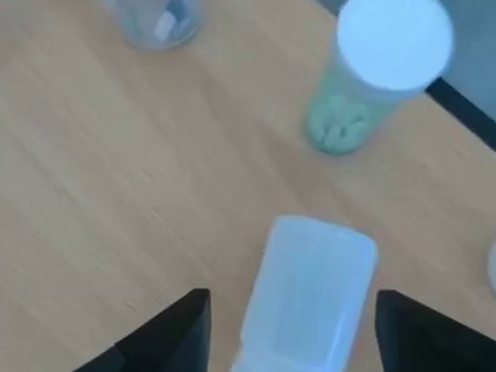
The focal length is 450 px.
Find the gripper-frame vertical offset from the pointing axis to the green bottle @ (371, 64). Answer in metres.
Shift 0.06 m up.

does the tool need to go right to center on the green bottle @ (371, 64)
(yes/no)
yes

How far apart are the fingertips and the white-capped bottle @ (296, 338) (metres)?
It's 0.02 m.

